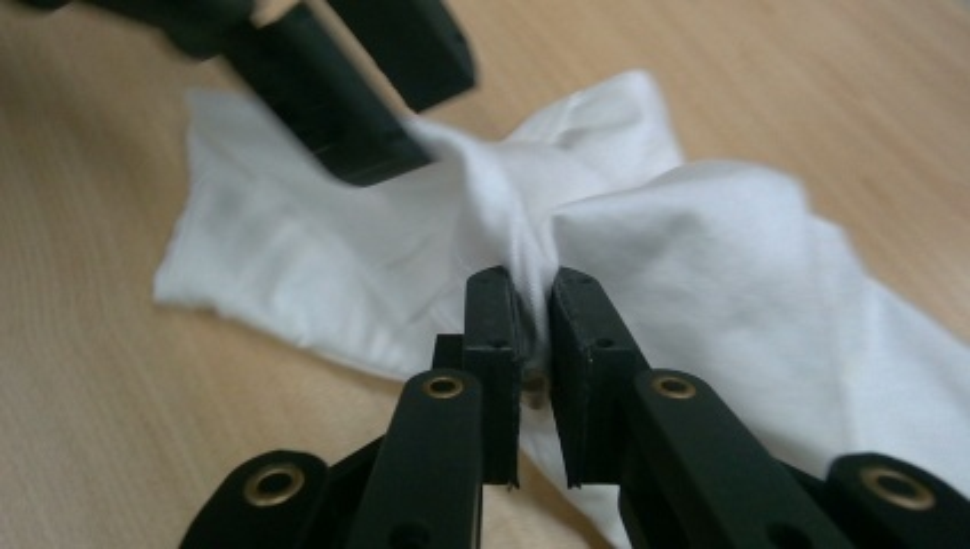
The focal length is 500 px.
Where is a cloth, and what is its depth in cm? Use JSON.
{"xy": [687, 264], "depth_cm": 10.0}
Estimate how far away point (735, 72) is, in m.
0.256
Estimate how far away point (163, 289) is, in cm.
14.3
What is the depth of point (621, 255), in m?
0.102
